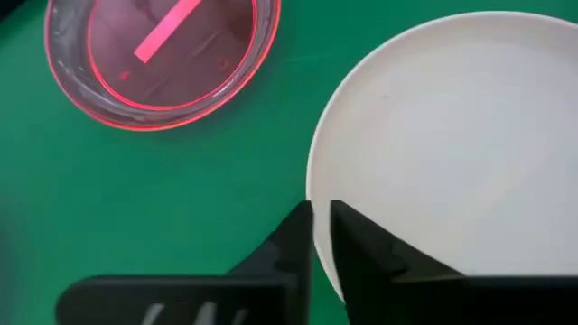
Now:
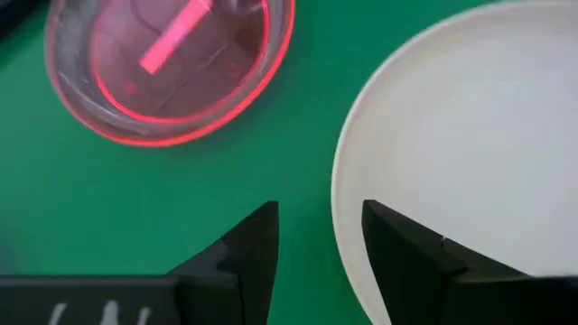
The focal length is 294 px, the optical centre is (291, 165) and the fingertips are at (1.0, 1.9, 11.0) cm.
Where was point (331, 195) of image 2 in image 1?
[306, 188]
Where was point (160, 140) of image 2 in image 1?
[152, 126]
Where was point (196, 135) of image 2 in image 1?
[186, 123]
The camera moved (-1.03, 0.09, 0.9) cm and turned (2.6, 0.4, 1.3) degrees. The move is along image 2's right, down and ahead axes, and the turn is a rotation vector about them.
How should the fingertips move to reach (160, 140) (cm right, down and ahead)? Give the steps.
In image 1: (152, 126)
Lens distortion: small
With the camera's turn undone = (152, 126) rotated by (-2.6, -0.4, -1.3) degrees = (149, 143)
Parallax in x = 149 - 160 = -11 px
Pixels from centre = 149 - 291 = -142 px
Depth = (focal length * move right - pixels from centre * move ahead) / parallax = (294 * (-1.03) - (-142) * 0.9) / (-11) = (-302.82 - (-127.8)) / (-11) = -175.02 / (-11) = 15.9 cm
Right of the camera = (x - centre x) * depth / focal length = (160 - 291) * 15.9 / 294 = -7.1 cm
Down from the camera = (y - centre y) * depth / focal length = (140 - 165) * 15.9 / 294 = -1.4 cm
From the fingertips = (right, down, depth) - fingertips = (-7.1, -1.4, 15.9) - (1.0, 1.9, 11.0) = (-8.1, -3.3, 4.9) cm
Is that point where the fingertips would close? no
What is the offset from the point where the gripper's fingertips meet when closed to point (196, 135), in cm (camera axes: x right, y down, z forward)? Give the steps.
In image 1: (186, 123)
Lens distortion: small
With the camera's turn undone = (186, 123) rotated by (-2.6, -0.4, -1.3) degrees = (183, 139)
Parallax in x = 183 - 196 = -13 px
Pixels from centre = 183 - 291 = -108 px
Depth = (focal length * move right - pixels from centre * move ahead) / parallax = (294 * (-1.03) - (-108) * 0.9) / (-13) = (-302.82 - (-97.2)) / (-13) = -205.62 / (-13) = 15.8 cm
Right of the camera = (x - centre x) * depth / focal length = (196 - 291) * 15.8 / 294 = -5.1 cm
Down from the camera = (y - centre y) * depth / focal length = (135 - 165) * 15.8 / 294 = -1.6 cm
From the fingertips = (right, down, depth) - fingertips = (-5.1, -1.6, 15.8) - (1.0, 1.9, 11.0) = (-6.1, -3.5, 4.8) cm
Is that point where the fingertips would close? no
